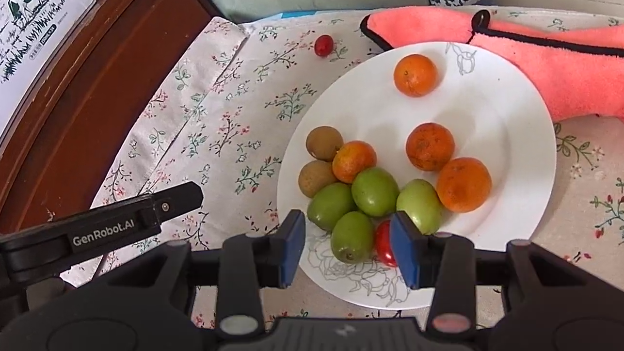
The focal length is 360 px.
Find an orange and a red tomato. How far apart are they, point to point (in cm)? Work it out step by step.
Orange: at (464, 185), depth ≈ 19.4 cm
Red tomato: at (377, 242), depth ≈ 20.8 cm
Gap across the image ≈ 5.9 cm
Depth gap = 20.8 − 19.4 = 1.4 cm
Straight-line distance = √(gap across the image² + depth gap²) = √(5.9² + 1.4²) = 6.1 cm
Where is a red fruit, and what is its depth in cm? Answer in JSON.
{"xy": [324, 45], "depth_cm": 37.3}
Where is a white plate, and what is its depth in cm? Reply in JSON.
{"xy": [496, 115], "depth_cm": 23.0}
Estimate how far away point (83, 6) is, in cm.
37.3
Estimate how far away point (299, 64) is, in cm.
39.1
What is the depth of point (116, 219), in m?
0.146
